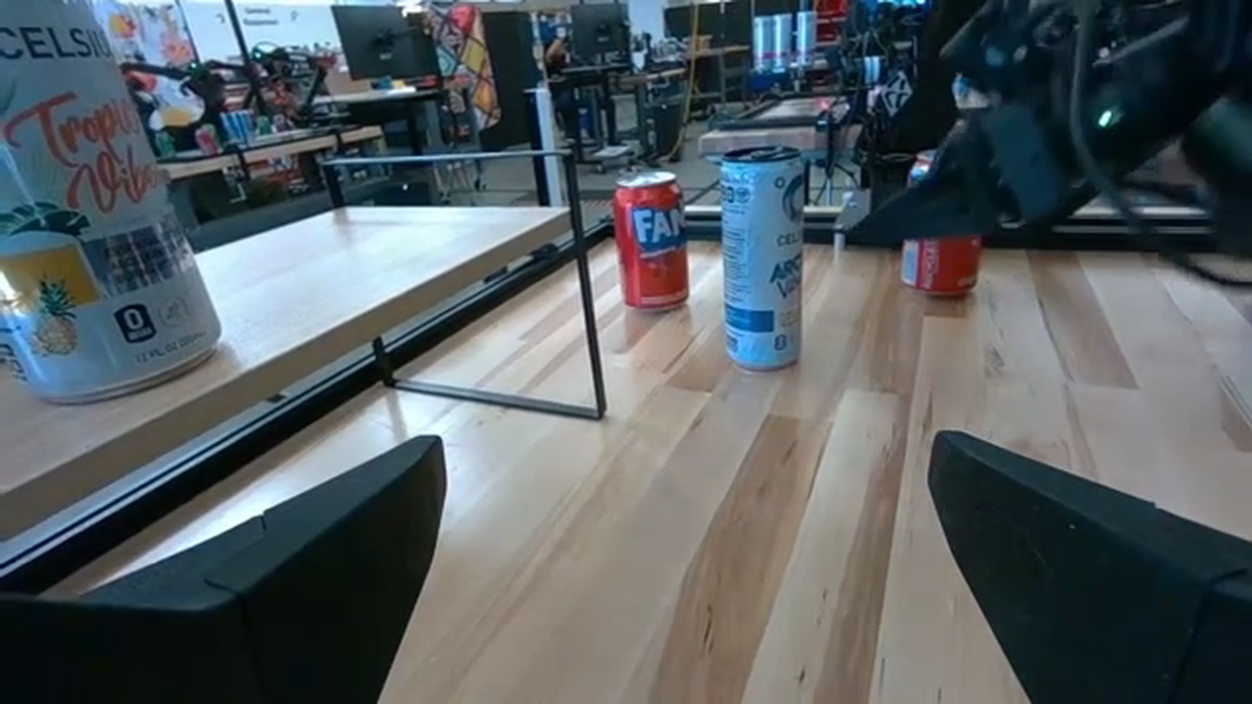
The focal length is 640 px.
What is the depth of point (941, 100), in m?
0.603
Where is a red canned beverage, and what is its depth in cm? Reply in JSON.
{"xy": [650, 235], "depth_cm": 57.3}
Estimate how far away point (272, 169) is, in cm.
311.7
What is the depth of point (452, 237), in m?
0.346
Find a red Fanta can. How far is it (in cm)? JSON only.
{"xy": [936, 261], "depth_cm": 56.0}
